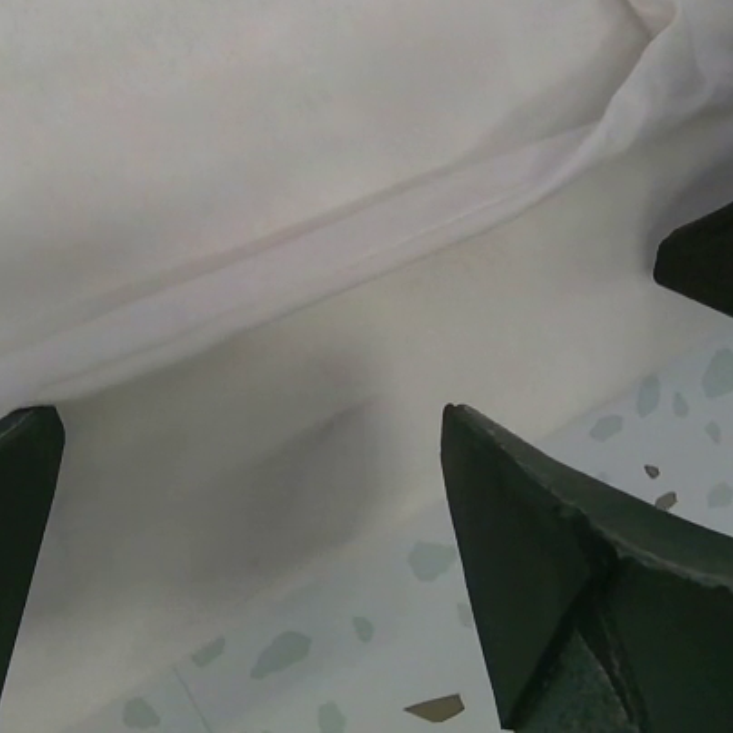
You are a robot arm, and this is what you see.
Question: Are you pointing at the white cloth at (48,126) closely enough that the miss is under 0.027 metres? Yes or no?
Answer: No.

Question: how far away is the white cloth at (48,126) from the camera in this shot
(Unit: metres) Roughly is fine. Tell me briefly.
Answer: Around 0.15 metres.

